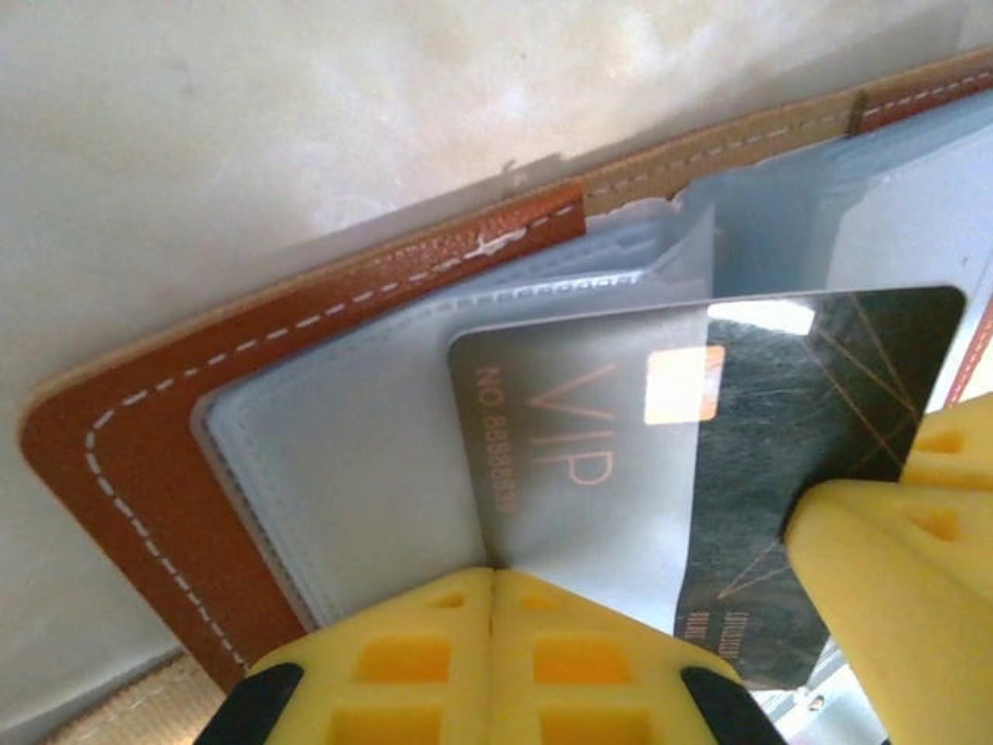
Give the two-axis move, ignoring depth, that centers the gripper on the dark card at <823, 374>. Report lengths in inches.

1.5 in right and 1.7 in up.

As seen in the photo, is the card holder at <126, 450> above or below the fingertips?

Above.

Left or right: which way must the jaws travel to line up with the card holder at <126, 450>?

Left.

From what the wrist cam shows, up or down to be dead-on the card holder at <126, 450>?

Up.

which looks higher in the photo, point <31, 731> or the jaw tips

The jaw tips.

